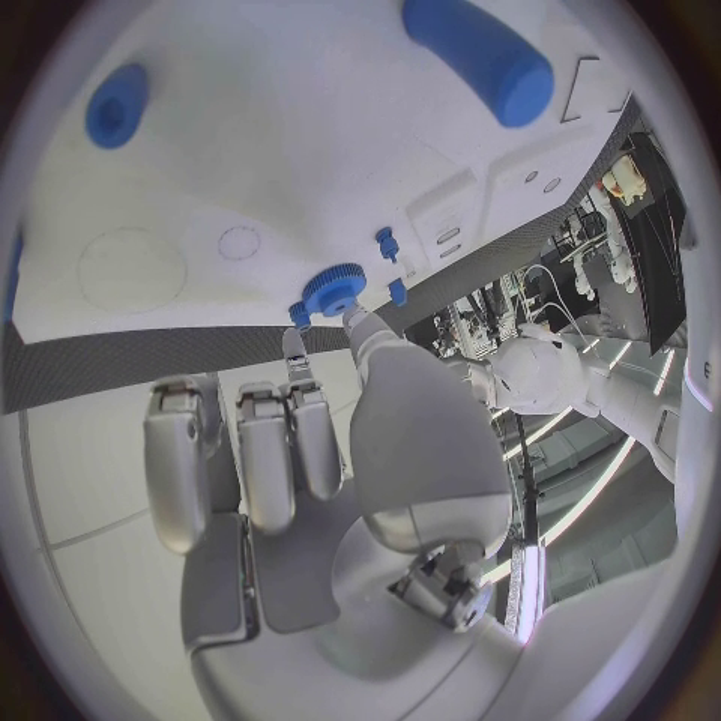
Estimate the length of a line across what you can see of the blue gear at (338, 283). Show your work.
True span ≈ 5.8 cm
Edge pixels: (310, 313), (357, 265)
Span in pixels = √((357 - 310)² + (313 - 265)²) = 67 px
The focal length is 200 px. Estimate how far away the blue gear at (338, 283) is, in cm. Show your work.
Distance = focal length · true span / span in pixels = 200 · 5.8 / 67 = 17.3 cm
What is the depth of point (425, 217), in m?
0.135
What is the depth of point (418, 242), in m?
0.174
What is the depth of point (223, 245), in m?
0.089
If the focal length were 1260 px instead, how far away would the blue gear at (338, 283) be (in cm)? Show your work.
Distance = focal length · true span / span in pixels = 1260 · 5.8 / 67 = 109.1 cm
